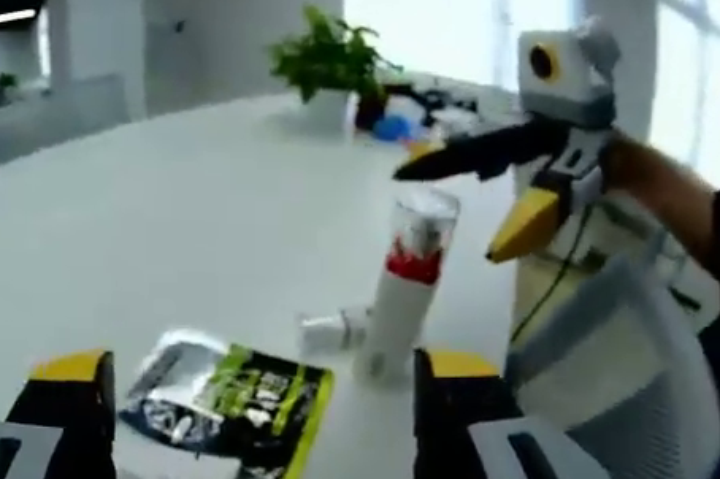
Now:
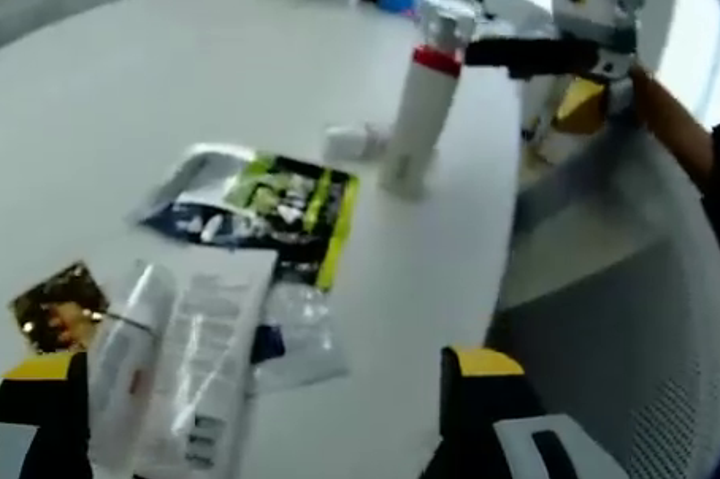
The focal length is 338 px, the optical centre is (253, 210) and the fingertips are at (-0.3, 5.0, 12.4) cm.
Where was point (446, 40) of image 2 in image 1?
[424, 245]
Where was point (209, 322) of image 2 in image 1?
out of view
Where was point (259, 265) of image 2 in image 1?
[220, 475]
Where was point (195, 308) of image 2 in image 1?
out of view
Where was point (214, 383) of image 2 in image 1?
out of view
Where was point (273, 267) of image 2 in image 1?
[235, 474]
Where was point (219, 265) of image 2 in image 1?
[183, 470]
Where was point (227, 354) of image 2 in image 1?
out of view
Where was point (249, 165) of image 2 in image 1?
[223, 360]
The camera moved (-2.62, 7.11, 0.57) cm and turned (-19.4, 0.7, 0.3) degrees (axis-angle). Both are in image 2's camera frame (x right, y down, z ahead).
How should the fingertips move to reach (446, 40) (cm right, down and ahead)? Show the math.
In image 1: (424, 245)
Lens distortion: too large to triangulate
Depth by eye: about 17.4 cm
Right of the camera: about 12.6 cm
Down from the camera: about -11.1 cm
Offset = (right, down, depth) - fingertips = (12.6, -11.1, 17.4) - (-0.3, 5.0, 12.4) = (12.9, -16.1, 5.0) cm
Is that point where the fingertips would close? no
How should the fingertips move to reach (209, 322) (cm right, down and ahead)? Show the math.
In image 1: out of view, so can't triangulate
Depth by eye: about 17.6 cm
Right of the camera: about -2.4 cm
Down from the camera: about 6.1 cm
Offset = (right, down, depth) - fingertips = (-2.4, 6.1, 17.6) - (-0.3, 5.0, 12.4) = (-2.1, 1.1, 5.2) cm
Is that point where the fingertips would close? no
